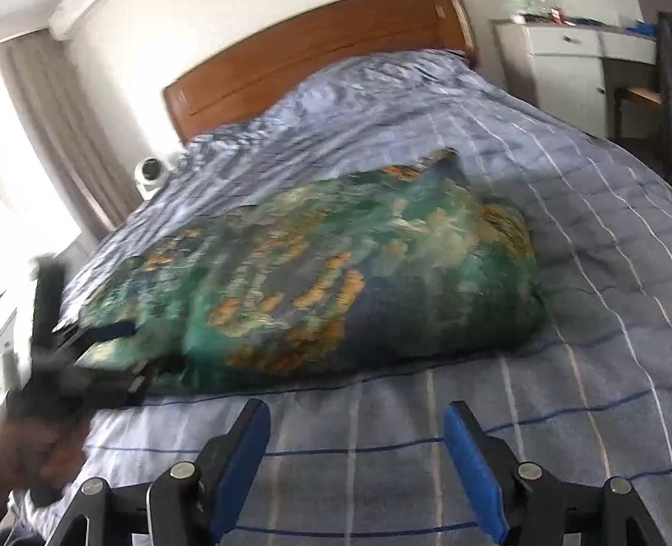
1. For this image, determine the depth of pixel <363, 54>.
1.38 meters
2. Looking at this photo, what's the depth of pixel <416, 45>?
1.32 meters
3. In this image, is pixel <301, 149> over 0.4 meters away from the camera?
yes
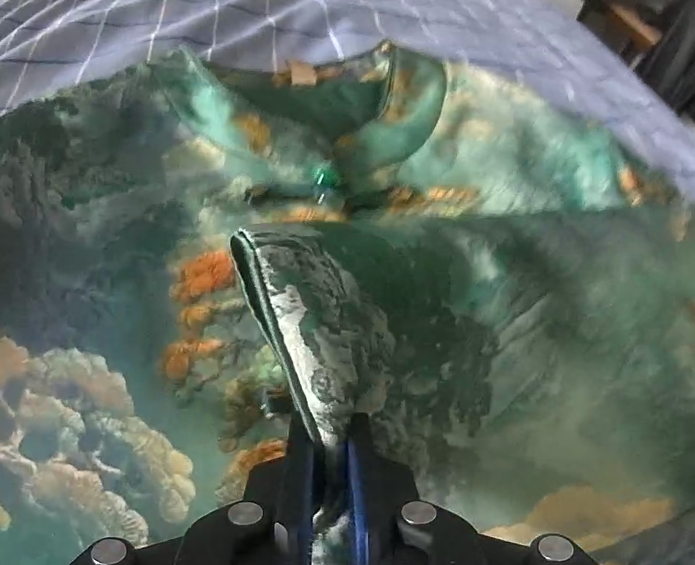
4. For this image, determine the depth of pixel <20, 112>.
0.15 meters
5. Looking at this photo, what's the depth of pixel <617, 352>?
0.16 meters
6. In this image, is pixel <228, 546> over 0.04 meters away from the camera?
yes
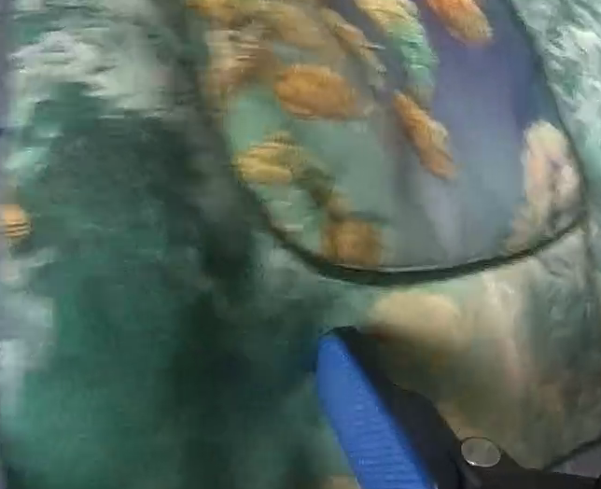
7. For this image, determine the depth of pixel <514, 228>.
0.15 meters
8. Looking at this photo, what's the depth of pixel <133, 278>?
0.09 meters
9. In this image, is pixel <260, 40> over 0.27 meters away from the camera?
no
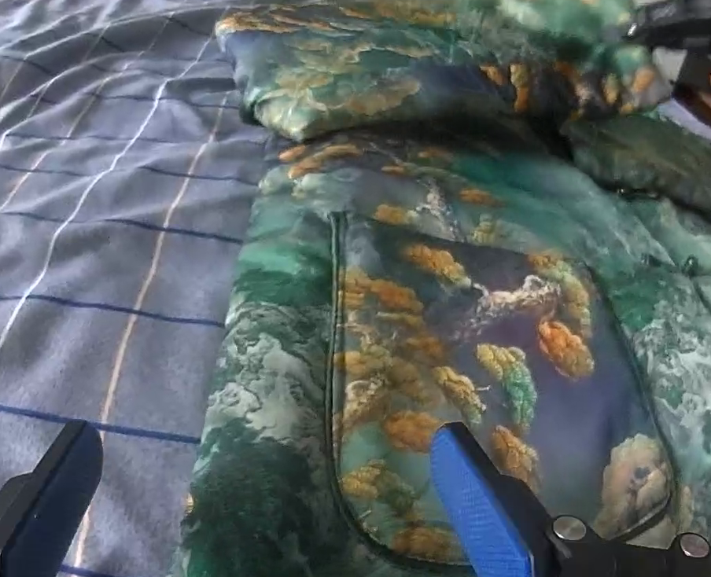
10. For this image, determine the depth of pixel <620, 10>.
0.26 meters
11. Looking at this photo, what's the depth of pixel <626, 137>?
0.32 meters
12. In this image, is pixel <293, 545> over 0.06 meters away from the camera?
yes
